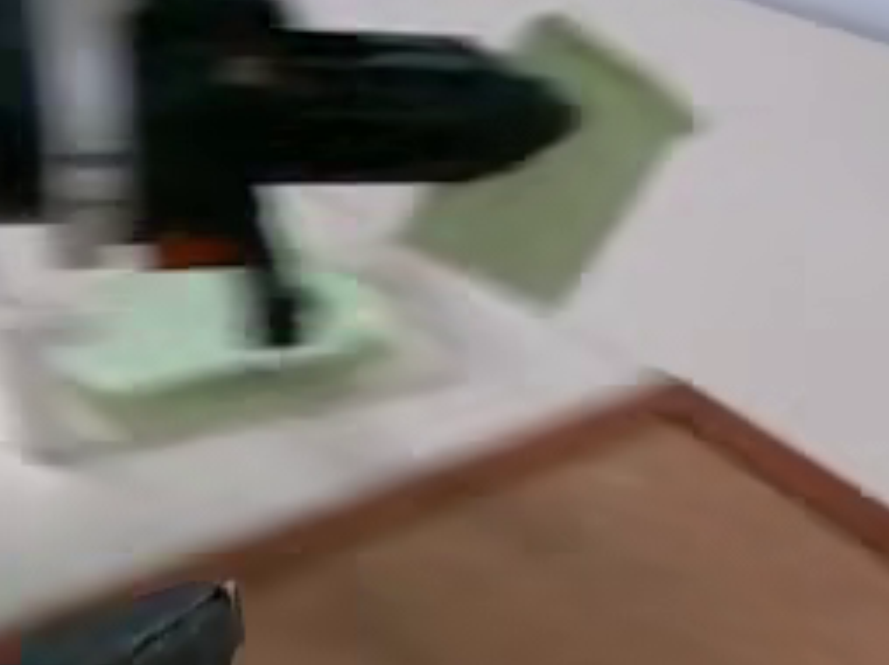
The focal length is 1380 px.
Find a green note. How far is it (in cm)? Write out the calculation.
Pixel: (554, 169)
Edge pixels: (487, 277), (624, 53)
Apparent size = √((624 − 487)² + (277 − 53)²) = 263 px
True size ≈ 6.4 cm
Depth = focal length × true size ÷ apparent size = 1380 × 6.4 ÷ 263 = 33.6 cm
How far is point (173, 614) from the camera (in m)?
0.09
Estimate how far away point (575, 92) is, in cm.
32.4
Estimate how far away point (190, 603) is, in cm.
9.5
